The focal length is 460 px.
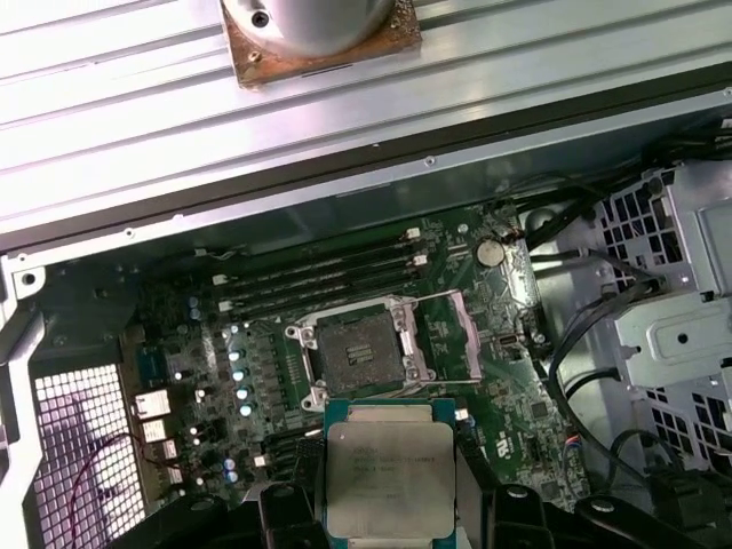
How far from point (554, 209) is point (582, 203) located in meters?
0.022

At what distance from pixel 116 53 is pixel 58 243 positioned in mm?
258

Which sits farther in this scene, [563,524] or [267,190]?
[267,190]

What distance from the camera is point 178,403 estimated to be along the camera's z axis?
335 millimetres

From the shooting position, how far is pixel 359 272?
346mm

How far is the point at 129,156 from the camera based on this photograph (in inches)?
14.62

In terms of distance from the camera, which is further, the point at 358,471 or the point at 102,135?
the point at 102,135

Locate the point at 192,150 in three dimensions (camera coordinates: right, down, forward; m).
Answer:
(-0.141, -0.106, 0.372)

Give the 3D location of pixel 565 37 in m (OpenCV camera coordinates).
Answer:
(0.167, -0.200, 0.371)

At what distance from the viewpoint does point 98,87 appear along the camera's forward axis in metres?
0.376

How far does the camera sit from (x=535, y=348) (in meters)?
0.341

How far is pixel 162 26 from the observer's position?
380 mm

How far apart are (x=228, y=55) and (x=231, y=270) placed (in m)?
0.184

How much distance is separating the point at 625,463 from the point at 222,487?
291 mm

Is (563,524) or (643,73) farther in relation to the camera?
(643,73)

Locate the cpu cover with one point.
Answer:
[468, 332]

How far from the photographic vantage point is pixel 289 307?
346 millimetres

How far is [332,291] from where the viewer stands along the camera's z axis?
34.6 centimetres
